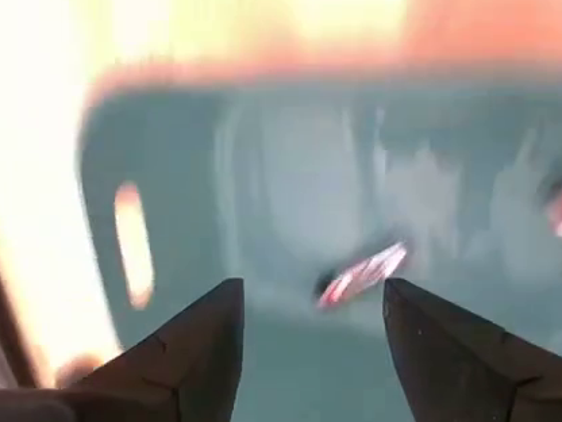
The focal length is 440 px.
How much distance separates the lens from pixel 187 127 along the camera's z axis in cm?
22.5

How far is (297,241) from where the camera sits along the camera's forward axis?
225 millimetres

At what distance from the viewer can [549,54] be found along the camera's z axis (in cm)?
15.8

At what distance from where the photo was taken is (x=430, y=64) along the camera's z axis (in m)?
0.174

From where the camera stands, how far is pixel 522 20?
158mm

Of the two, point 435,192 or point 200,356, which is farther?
point 435,192

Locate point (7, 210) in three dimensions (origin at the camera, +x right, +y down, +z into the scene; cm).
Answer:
(-19.1, 0.0, 30.2)

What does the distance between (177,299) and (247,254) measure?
0.213ft

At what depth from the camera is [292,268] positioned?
0.764 ft

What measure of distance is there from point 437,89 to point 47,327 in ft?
1.069

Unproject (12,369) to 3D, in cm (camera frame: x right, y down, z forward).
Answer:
(-22.7, 13.4, 36.2)

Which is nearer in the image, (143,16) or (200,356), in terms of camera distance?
(200,356)

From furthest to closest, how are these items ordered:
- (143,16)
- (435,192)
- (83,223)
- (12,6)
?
(83,223)
(12,6)
(143,16)
(435,192)

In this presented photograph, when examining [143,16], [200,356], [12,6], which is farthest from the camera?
[12,6]

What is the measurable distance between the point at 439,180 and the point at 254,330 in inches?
5.45

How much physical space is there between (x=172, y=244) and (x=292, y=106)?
0.112m

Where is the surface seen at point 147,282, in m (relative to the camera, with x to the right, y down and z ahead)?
(-0.085, 0.045, 0.277)

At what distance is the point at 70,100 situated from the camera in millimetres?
246

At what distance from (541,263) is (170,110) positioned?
0.187m

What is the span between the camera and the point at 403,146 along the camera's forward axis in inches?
7.44

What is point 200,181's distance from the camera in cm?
23.4

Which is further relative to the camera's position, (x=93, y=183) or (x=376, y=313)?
(x=93, y=183)

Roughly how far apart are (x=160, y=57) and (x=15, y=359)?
29.6cm
